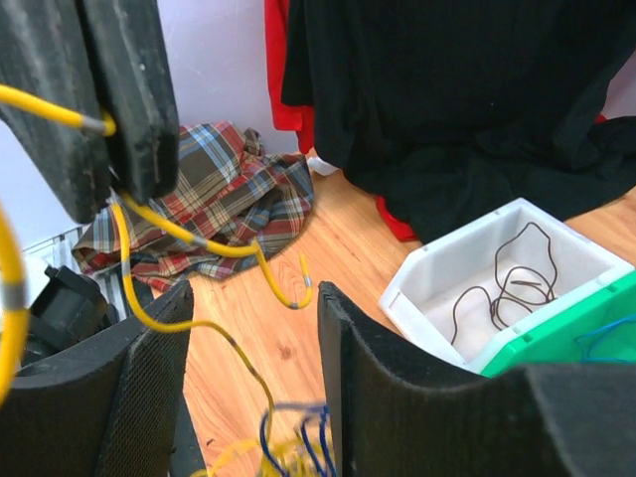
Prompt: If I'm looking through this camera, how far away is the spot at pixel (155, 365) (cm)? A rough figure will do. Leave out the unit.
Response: 9

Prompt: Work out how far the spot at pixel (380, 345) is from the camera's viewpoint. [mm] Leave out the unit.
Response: 90

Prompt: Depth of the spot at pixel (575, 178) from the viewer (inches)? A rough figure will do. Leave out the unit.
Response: 22

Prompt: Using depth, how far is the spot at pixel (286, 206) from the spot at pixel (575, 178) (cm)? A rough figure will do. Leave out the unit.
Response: 37

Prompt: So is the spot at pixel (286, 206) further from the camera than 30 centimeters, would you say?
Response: yes

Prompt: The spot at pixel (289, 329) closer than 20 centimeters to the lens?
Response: no

